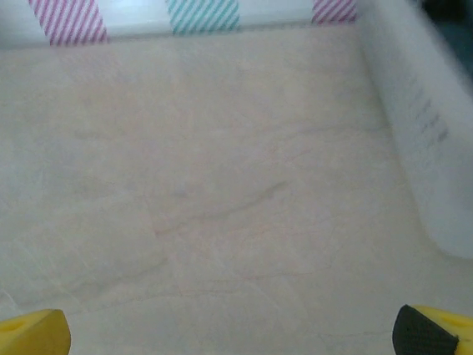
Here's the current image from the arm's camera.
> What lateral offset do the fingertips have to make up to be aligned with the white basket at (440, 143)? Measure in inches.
3.5 in right or so.
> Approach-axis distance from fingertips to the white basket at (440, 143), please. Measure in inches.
2.7 in.
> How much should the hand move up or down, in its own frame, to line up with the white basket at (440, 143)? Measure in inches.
About 1.3 in up.
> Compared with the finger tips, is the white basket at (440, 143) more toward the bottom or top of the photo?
The white basket at (440, 143) is closer to the top edge than the finger tips.
